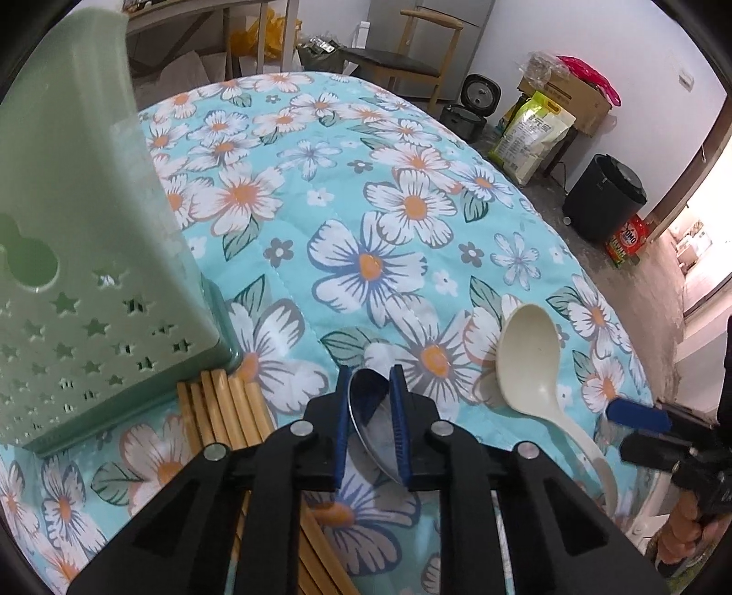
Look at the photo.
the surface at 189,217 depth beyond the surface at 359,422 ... 4 centimeters.
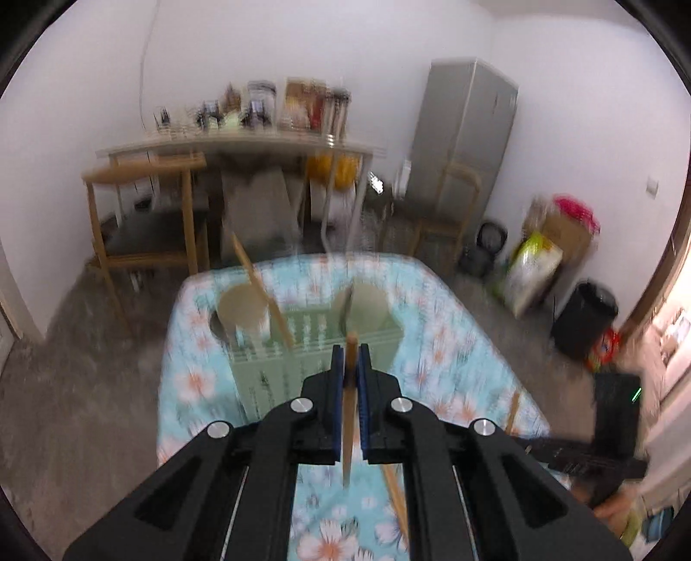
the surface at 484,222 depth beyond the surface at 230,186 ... 47 centimeters.
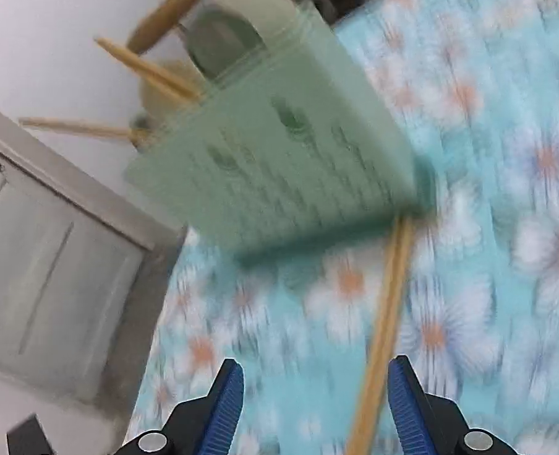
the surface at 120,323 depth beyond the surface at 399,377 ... 150 centimeters.
